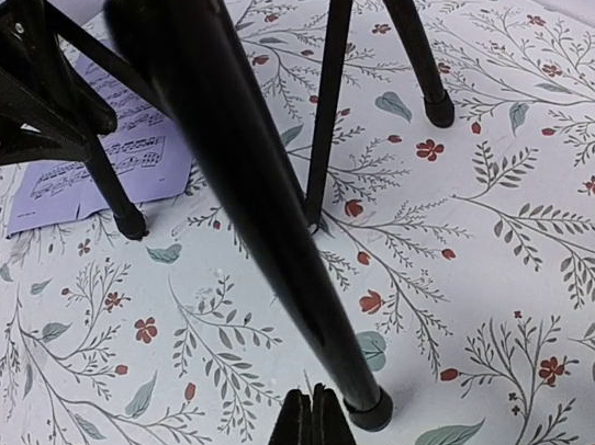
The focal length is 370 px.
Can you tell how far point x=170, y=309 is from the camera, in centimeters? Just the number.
20.5
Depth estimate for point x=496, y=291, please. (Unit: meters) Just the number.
0.165
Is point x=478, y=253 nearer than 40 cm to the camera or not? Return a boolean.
true
